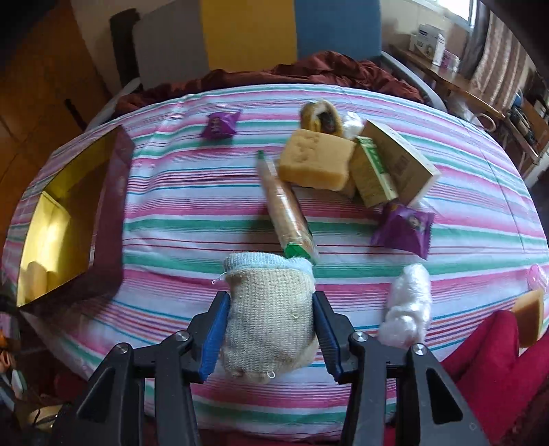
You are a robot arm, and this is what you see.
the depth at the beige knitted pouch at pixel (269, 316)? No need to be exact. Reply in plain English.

From the lens, the beige knitted pouch at pixel (269, 316) is about 99 mm away.

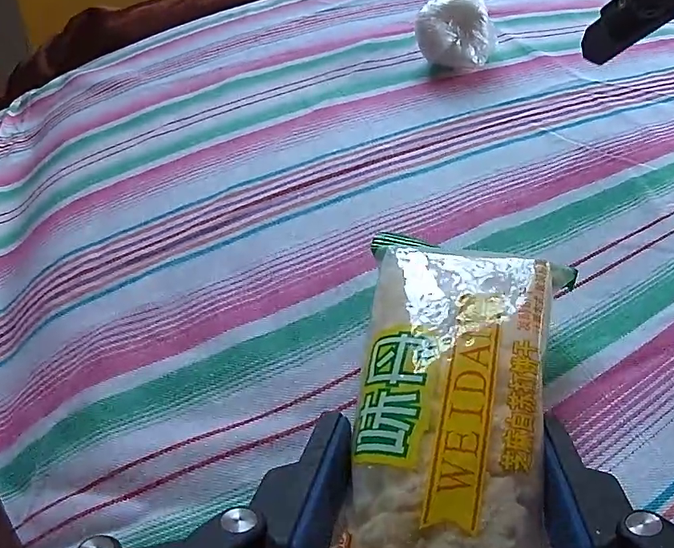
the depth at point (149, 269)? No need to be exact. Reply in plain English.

From the lens, point (149, 269) is about 177 mm away.

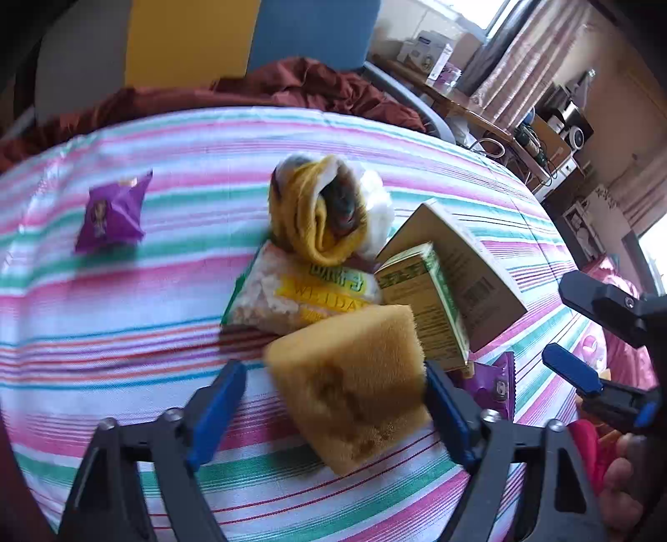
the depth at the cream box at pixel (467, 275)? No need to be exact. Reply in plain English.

From the lens, the cream box at pixel (467, 275) is about 136 mm away.

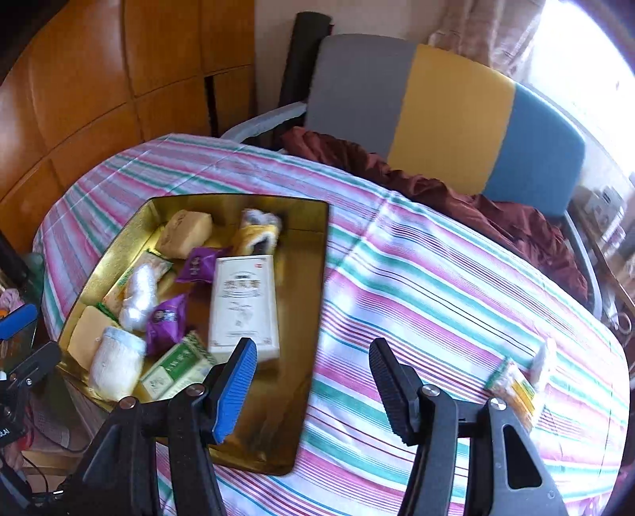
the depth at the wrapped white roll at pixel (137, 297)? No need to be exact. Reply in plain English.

From the lens, the wrapped white roll at pixel (137, 297) is about 205 mm away.

